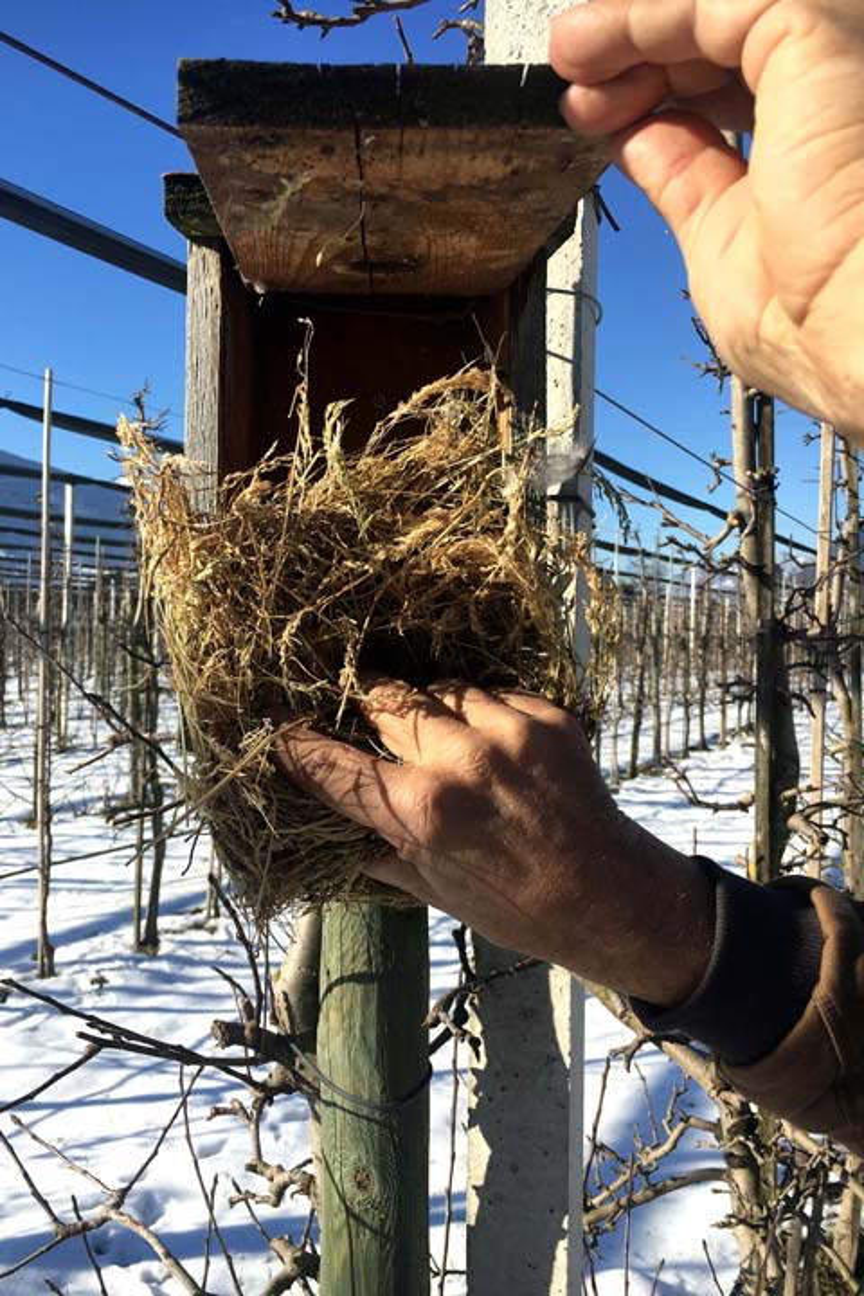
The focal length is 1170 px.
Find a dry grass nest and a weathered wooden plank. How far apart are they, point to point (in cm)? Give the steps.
Dry grass nest: pixel (348, 607), depth ≈ 57.8 cm
Weathered wooden plank: pixel (384, 173), depth ≈ 56.6 cm
Gap in the image plane ≈ 21.1 cm
Depth gap = 57.8 − 56.6 = 1.2 cm
Straight-line distance = √(gap in the image plane² + depth gap²) = √(21.1² + 1.2²) = 21.1 cm
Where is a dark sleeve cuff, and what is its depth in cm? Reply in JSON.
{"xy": [749, 969], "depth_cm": 52.1}
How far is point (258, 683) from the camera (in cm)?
56.2
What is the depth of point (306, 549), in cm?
56.6
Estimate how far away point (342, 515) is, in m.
0.584
